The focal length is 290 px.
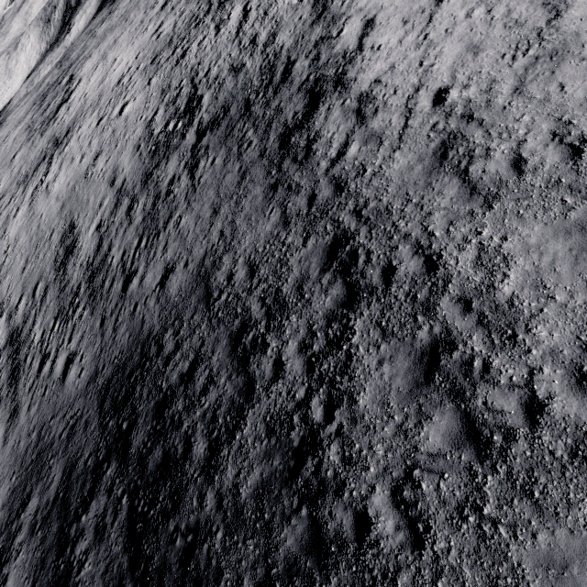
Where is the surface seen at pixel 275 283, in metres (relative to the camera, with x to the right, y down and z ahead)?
(-0.60, -0.32, 9.79)

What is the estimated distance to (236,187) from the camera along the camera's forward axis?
502 inches

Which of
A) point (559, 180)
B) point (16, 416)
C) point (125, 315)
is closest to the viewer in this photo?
point (559, 180)

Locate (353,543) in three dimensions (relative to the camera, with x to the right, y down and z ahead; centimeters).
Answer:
(126, 526, 618)

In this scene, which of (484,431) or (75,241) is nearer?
(484,431)

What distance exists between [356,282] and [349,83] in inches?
345

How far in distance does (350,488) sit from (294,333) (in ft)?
13.3

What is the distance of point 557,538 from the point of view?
15.8 ft

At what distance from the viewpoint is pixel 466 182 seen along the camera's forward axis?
25.7ft

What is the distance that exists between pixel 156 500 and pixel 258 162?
42.7 ft

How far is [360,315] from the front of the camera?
7.91 metres

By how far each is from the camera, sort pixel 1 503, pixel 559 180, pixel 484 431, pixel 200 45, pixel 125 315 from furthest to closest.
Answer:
pixel 200 45
pixel 1 503
pixel 125 315
pixel 559 180
pixel 484 431

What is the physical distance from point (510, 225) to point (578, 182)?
161cm

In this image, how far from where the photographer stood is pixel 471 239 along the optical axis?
23.6 feet

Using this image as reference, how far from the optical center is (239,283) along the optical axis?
10.6 metres

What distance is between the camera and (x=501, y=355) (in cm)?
606

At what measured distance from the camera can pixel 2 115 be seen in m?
67.2

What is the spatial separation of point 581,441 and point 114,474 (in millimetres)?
13800

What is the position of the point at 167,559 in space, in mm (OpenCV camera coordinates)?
(-3669, 7752, 8539)

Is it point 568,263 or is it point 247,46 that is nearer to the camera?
point 568,263

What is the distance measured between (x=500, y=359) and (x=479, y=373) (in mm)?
508

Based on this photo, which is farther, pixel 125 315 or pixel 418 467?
pixel 125 315

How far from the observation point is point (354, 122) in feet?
35.2
